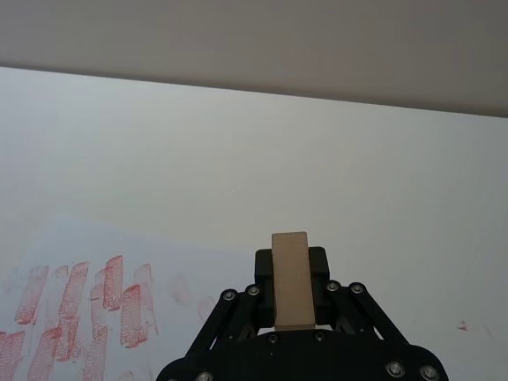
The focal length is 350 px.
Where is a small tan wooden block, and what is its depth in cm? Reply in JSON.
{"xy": [291, 257], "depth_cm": 16.1}
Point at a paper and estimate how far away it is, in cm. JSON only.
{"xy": [108, 303], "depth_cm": 23.6}
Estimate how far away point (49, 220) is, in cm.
28.5
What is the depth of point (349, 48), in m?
0.325
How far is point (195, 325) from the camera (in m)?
0.224
